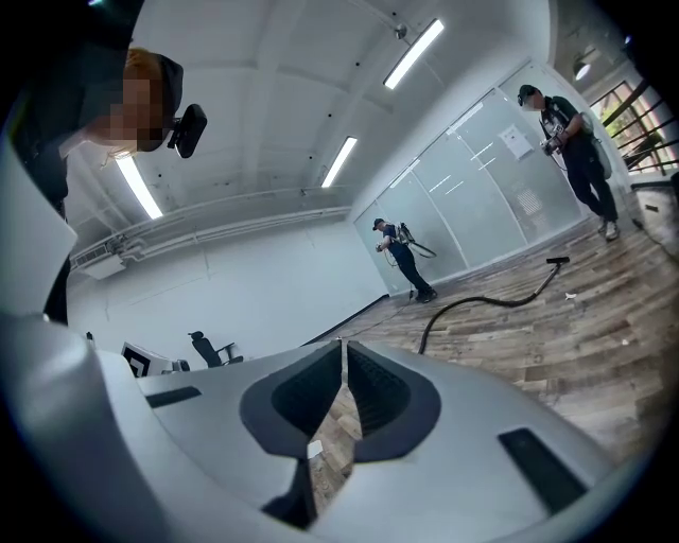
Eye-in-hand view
<question>Which of these two is further from the camera: the surface at x=363, y=195, the surface at x=484, y=220?</question>
<answer>the surface at x=363, y=195</answer>
<question>Which of these is closer to the viewer: the surface at x=424, y=185 or the surface at x=361, y=242?</question>
<answer>the surface at x=424, y=185</answer>
<question>Find the depth of the surface at x=341, y=129. (Unit: centimeters) A rough figure will do.</question>
<answer>261 centimetres</answer>
<question>The surface at x=341, y=313 is how far from the camera (centimeters)? A rough figure will do.</question>
<answer>381 centimetres</answer>
<question>distance from camera to the surface at x=347, y=194 (centimeters)? A rough figure will do.</question>
<answer>446 centimetres</answer>
